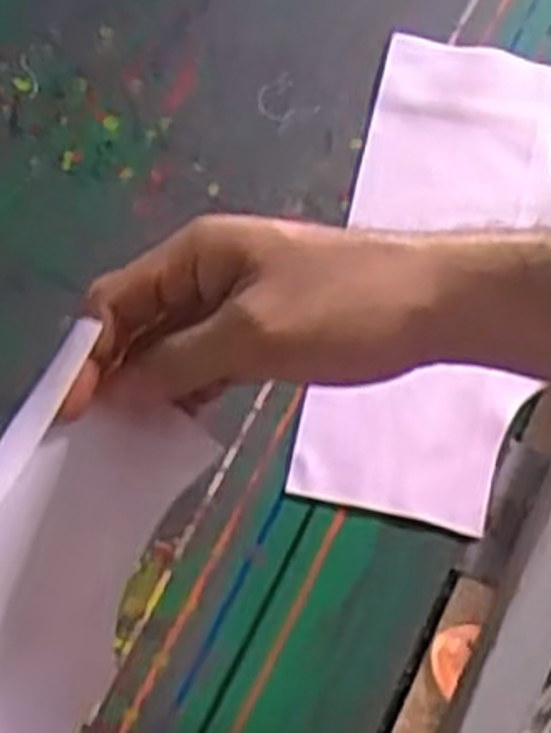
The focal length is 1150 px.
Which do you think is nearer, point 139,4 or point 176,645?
point 176,645

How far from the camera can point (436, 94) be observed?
2.172ft

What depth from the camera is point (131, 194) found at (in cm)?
62.3

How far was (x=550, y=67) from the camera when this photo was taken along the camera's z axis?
2.205ft

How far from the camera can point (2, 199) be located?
2.010ft

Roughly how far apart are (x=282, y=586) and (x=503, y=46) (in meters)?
0.340

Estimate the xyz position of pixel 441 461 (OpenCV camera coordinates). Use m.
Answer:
(0.084, 0.049, 0.588)

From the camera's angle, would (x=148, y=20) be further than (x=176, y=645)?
Yes

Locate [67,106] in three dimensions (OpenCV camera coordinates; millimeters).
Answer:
(-117, -146, 646)

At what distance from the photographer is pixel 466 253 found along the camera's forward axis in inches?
16.65

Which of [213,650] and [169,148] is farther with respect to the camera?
[169,148]

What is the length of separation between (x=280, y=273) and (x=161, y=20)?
1.052 feet

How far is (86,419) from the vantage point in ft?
1.425

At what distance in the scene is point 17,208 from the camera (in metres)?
0.611

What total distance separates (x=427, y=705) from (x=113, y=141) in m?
0.944

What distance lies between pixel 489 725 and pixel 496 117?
0.331m

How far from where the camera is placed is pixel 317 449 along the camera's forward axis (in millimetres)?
576

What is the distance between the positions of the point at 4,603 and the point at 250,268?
0.158m

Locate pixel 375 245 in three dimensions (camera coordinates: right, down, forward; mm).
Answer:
(36, -44, 420)

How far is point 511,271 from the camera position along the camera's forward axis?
0.421m

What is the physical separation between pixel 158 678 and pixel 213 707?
0.096 ft
